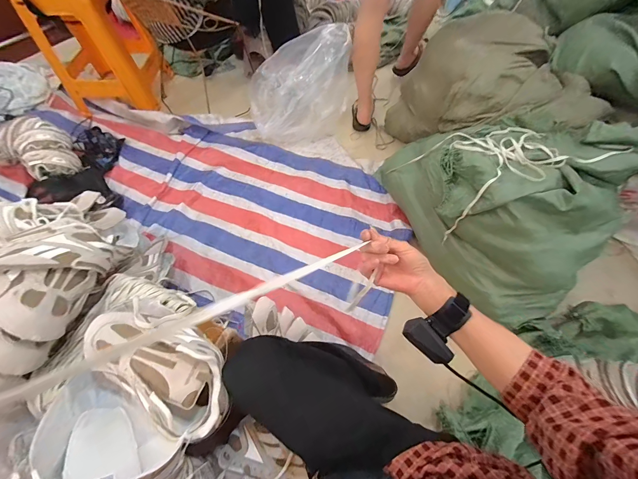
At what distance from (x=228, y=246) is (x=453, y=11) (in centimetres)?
215.9

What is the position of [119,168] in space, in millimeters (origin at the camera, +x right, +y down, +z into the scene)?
(-812, -289, 1170)

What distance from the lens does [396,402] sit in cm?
78.3

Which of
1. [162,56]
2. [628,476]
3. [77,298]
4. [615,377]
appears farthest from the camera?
[162,56]

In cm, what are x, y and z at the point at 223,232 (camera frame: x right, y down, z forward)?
(-34.4, -2.6, 103.2)

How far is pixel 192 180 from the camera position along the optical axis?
1149 mm

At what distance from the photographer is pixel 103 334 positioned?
43.2cm

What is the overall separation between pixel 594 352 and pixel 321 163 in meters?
1.08

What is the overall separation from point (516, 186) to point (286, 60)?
1030 millimetres

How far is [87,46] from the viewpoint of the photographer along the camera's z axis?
1.38 meters

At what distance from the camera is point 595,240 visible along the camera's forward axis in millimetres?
698

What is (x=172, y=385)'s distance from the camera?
1.395 feet

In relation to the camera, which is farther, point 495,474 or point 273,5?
point 273,5

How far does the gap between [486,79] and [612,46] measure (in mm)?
328

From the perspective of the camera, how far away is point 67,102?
142.1 centimetres

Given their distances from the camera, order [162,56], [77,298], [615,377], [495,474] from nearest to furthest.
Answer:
[495,474] < [77,298] < [615,377] < [162,56]

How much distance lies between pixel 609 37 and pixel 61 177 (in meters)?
1.81

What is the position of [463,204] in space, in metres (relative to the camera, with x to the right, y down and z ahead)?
(0.377, -0.090, 0.748)

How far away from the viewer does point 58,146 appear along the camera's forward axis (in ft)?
3.39

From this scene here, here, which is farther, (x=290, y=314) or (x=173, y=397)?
(x=290, y=314)

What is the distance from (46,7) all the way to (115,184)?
64.1cm

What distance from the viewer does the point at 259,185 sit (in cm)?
114.8
